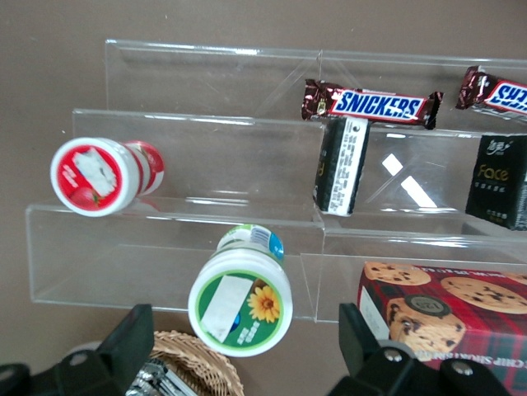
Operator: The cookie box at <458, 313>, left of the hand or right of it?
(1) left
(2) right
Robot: (2) right
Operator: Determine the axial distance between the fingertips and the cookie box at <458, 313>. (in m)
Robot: 0.019 metres
